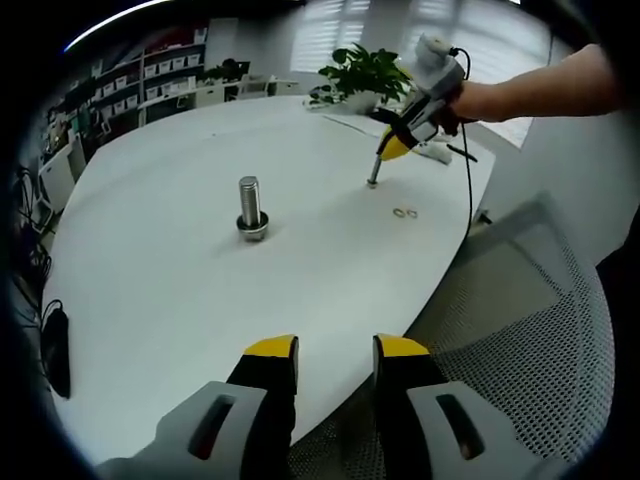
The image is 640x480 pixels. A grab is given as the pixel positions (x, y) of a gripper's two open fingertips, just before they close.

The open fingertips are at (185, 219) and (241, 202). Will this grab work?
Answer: No

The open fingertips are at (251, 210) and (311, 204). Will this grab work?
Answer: No

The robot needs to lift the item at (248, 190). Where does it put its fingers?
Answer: [[221, 212], [280, 204]]

